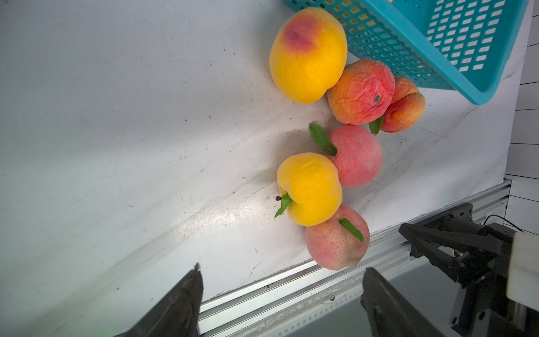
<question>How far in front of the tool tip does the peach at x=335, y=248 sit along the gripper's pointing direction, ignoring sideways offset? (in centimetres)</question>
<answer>It's 9.1 centimetres.</answer>
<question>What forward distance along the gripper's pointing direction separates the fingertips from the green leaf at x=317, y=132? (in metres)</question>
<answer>Estimated 0.182 metres.</answer>
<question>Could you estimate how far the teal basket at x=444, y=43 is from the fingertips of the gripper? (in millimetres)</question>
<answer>About 363 millimetres straight-line.</answer>
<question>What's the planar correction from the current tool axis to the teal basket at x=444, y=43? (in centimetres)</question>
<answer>The gripper should go 23.7 centimetres right and 11.5 centimetres up.</answer>
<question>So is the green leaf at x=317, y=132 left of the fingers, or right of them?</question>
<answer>Going by the photo, right.</answer>
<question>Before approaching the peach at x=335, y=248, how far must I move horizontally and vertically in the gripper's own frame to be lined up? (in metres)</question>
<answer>To center the peach at x=335, y=248 on the tool axis, the gripper moves 0.068 metres right and 0.085 metres down.</answer>
